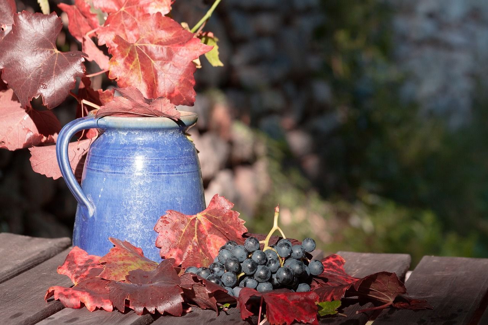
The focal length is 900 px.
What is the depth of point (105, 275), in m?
0.872
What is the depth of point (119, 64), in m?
0.976
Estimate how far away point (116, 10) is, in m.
1.017
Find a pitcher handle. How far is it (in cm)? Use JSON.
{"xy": [67, 165], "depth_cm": 94.4}
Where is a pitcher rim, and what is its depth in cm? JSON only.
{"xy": [148, 121], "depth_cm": 93.2}
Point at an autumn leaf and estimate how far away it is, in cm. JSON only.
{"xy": [158, 59], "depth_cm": 99.1}
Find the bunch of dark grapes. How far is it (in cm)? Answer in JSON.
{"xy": [262, 266], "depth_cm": 86.1}
